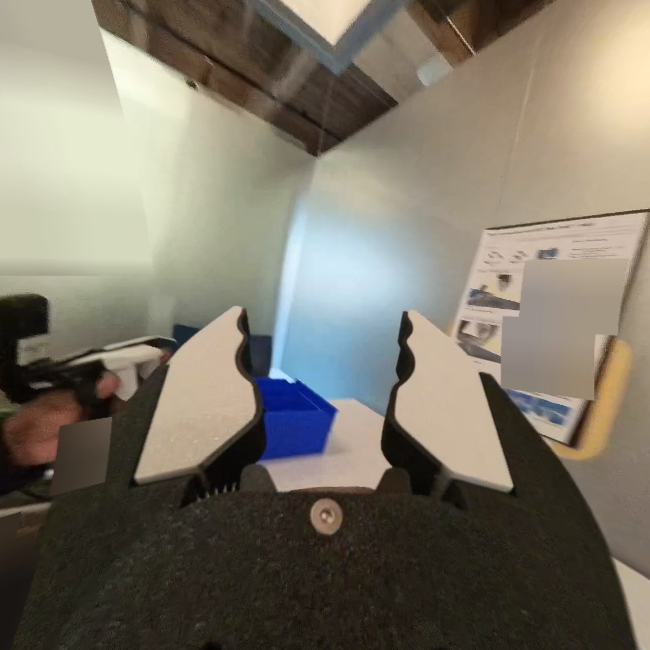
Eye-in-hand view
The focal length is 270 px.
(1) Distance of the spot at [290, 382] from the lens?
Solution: about 74.8 centimeters
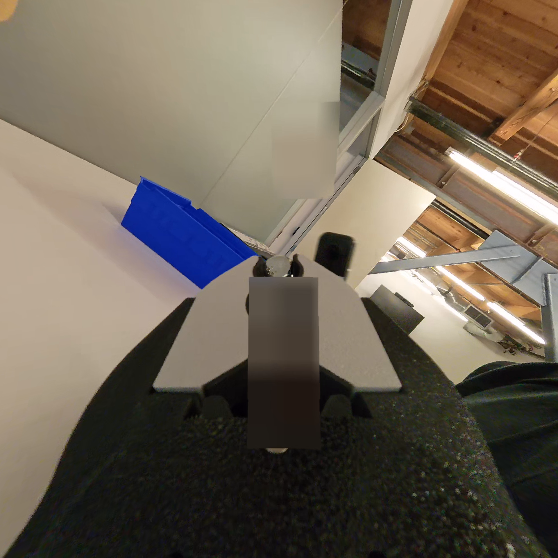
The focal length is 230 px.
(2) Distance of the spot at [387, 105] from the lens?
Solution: about 215.5 centimeters
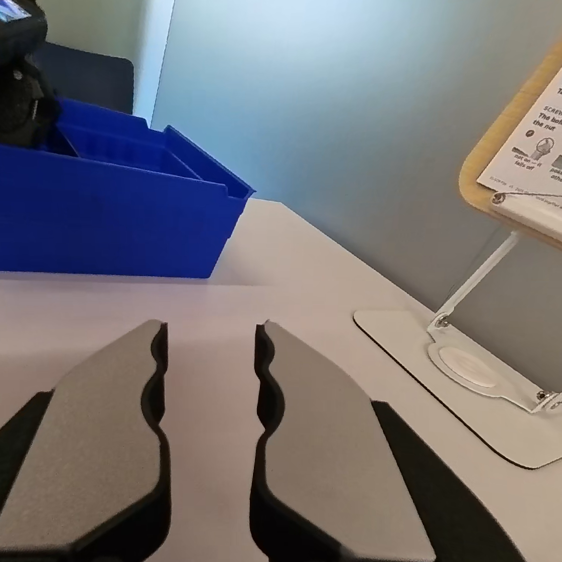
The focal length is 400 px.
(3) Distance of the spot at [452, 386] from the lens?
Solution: about 42.1 centimeters
